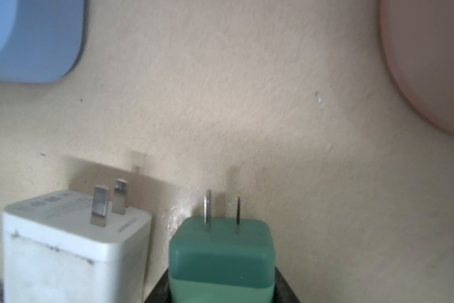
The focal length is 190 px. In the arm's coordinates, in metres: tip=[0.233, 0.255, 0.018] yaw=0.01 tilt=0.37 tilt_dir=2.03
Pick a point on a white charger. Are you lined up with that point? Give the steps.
White charger: pixel (76, 248)
Where the gripper would land: (219, 281)
Gap right in the picture ≈ -0.051 m
Gap up in the picture ≈ 0.026 m
Picture right, in the arm's axes = (cos(yaw), sin(yaw)) = (cos(0.01), sin(0.01)) = (1.000, 0.010)
Picture up, in the arm's axes = (-sin(yaw), cos(yaw)) = (-0.010, 1.000)
Move = gap right × picture right + gap up × picture up = -0.051 × (1.000, 0.010) + 0.026 × (-0.010, 1.000) = (-0.051, 0.025) m
Goal = tip + move = (0.233, 0.255) + (-0.051, 0.025) = (0.182, 0.280) m
Length of the move = √((-0.051)² + 0.025²) = 0.057 m
Lined up (within 0.02 m)? 0.057 ≥ 0.02, so no
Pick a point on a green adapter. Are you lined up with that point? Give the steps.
Green adapter: pixel (222, 251)
Where the gripper would land: (219, 281)
Gap right in the picture ≈ 0.005 m
Gap up in the picture ≈ 0.026 m
Picture right, in the arm's axes = (cos(yaw), sin(yaw)) = (cos(0.01), sin(0.01)) = (1.000, 0.010)
Picture up, in the arm's axes = (-sin(yaw), cos(yaw)) = (-0.010, 1.000)
Move = gap right × picture right + gap up × picture up = 0.005 × (1.000, 0.010) + 0.026 × (-0.010, 1.000) = (0.005, 0.026) m
Goal = tip + move = (0.233, 0.255) + (0.005, 0.026) = (0.238, 0.281) m
Length of the move = √(0.005² + 0.026²) = 0.026 m
Lined up (within 0.02 m)? 0.026 ≥ 0.02, so no
